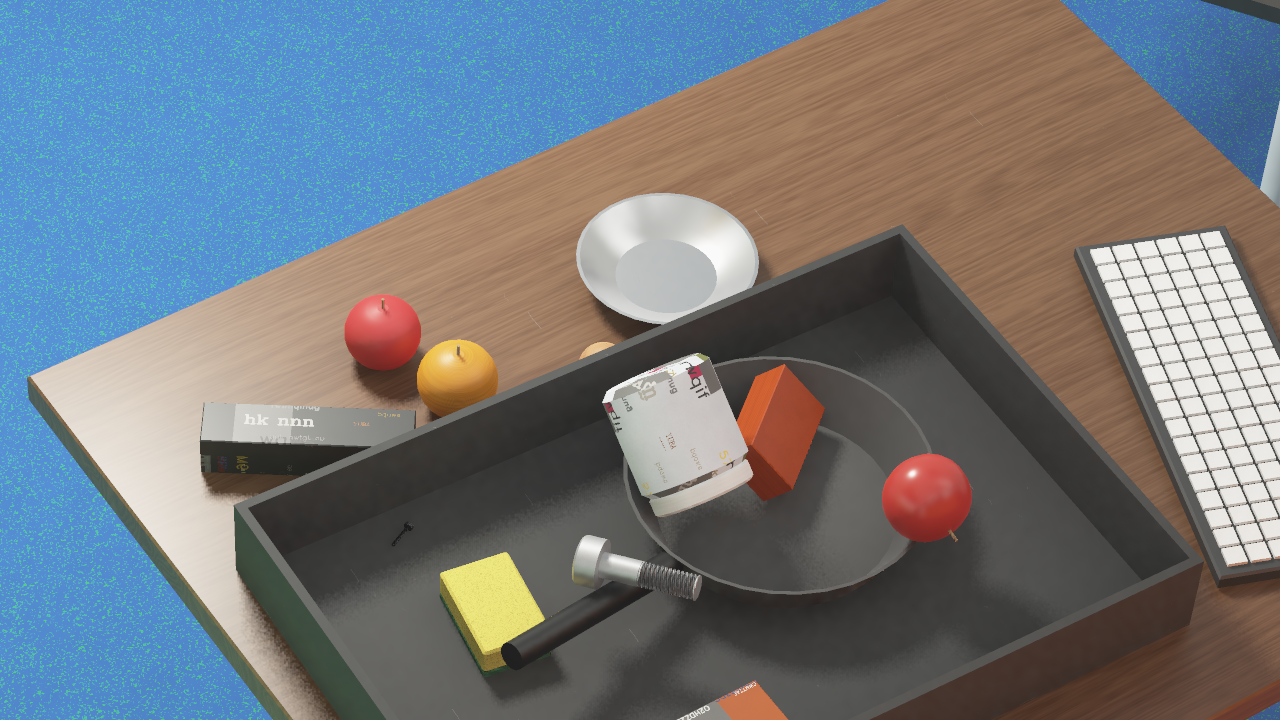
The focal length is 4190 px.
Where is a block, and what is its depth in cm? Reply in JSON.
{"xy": [778, 430], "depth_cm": 320.7}
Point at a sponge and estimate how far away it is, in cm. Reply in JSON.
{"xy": [489, 608], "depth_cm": 310.4}
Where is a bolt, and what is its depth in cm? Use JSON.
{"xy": [628, 571], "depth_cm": 307.0}
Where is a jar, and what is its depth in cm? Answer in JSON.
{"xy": [678, 434], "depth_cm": 311.4}
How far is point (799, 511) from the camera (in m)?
3.215
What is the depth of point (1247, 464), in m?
3.261
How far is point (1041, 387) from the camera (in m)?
3.223
